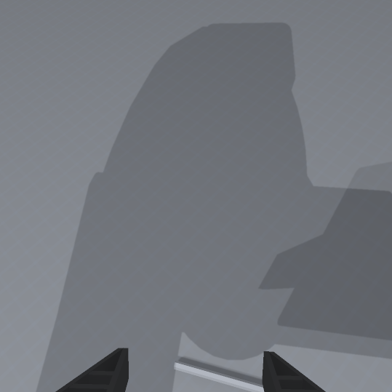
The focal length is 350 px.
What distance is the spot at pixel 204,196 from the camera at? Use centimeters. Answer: Its depth is about 19.6 cm.
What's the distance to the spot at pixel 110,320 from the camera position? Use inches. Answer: It's roughly 6.6 in from the lens.
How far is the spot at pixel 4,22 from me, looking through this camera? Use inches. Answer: Maybe 11.9 in.
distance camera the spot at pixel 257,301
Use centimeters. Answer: Looks like 16.5 cm.
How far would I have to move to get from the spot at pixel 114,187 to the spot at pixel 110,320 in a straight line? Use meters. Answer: roughly 0.075 m
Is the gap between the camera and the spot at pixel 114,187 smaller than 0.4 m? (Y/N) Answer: Y
